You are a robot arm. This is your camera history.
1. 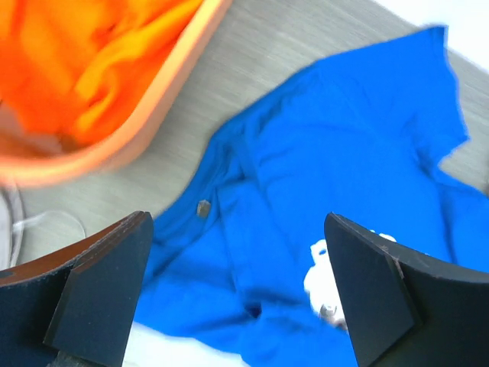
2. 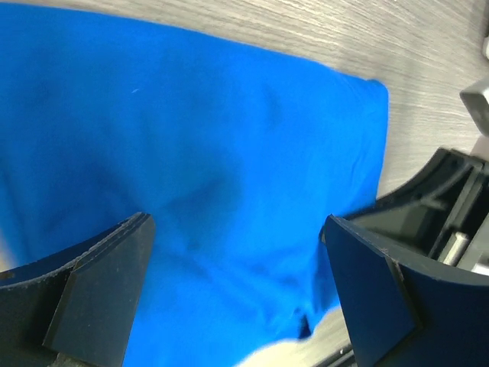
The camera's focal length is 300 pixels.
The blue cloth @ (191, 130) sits 53 mm from the gripper's fingertips.
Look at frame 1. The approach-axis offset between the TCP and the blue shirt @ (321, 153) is 189 mm.
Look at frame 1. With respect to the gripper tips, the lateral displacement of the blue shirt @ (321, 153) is 101 mm right.
